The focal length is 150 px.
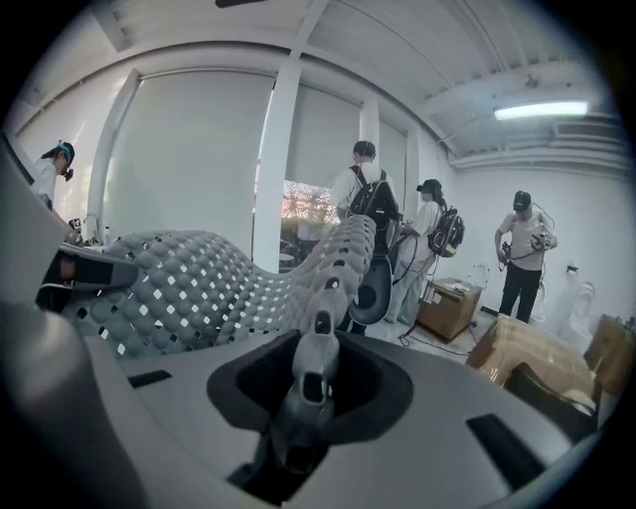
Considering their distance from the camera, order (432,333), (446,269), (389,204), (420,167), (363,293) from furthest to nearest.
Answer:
(446,269)
(420,167)
(432,333)
(363,293)
(389,204)

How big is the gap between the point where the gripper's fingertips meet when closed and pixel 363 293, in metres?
0.934

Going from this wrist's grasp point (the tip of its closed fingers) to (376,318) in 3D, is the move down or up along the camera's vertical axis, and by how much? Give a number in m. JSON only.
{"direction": "down", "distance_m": 0.327}

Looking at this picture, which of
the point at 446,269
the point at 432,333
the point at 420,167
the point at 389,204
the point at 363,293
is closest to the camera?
the point at 389,204

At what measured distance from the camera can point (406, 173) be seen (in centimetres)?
170.1

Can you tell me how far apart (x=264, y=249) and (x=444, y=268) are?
2.847m

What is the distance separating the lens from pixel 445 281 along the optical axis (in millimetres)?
1388

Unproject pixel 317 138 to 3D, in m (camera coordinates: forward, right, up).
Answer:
(1.208, 0.016, 1.132)

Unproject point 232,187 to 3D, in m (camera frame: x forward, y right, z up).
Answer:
(1.045, -0.673, 0.560)

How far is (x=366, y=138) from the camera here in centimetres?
129.7

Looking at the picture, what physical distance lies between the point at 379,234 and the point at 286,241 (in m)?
0.822

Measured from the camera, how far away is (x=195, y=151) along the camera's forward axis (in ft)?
2.788

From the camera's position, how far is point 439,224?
3.569 ft

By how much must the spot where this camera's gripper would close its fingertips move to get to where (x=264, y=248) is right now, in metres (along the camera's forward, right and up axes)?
(1.006, -0.385, 0.122)

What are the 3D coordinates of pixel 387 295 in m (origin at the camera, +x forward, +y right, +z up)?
(0.885, 0.455, -0.248)

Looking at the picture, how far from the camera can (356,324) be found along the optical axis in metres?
1.122

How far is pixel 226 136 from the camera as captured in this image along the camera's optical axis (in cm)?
91.8

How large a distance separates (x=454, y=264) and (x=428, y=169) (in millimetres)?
1864

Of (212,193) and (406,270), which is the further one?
(406,270)

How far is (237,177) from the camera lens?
104.2 centimetres

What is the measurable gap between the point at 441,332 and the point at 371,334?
757mm

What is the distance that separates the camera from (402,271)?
1332 mm

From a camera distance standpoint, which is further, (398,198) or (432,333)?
(398,198)

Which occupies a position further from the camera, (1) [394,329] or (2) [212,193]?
(1) [394,329]

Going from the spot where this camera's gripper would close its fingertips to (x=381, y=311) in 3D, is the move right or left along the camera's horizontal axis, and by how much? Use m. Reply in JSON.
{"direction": "right", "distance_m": 0.419}

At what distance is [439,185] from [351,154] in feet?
3.129

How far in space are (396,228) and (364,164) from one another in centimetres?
50.9
